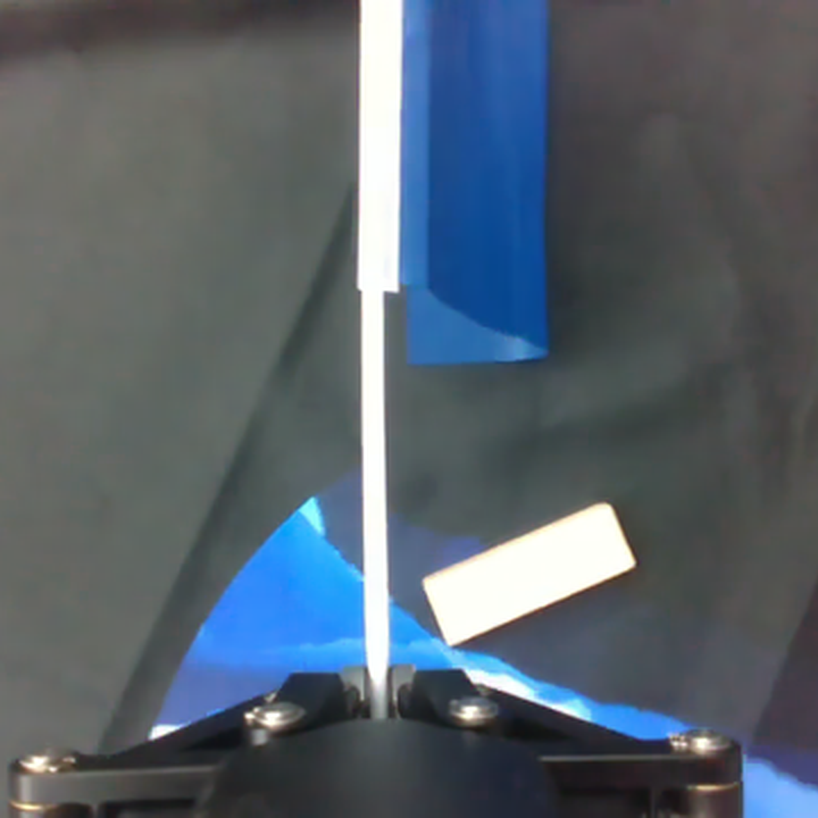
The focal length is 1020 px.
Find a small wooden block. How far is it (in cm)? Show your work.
Pixel: (532, 571)
Endpoints: (435, 613), (621, 534)
Apparent span = √((621 - 435)² + (613 - 534)²) = 202 px
Actual span ≈ 7.5 cm
Distance from the camera = focal length · actual span / apparent span = 1020 · 7.5 / 202 = 37.9 cm
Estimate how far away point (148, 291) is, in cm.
39.2
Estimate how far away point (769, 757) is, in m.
0.387
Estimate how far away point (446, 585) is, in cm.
37.8
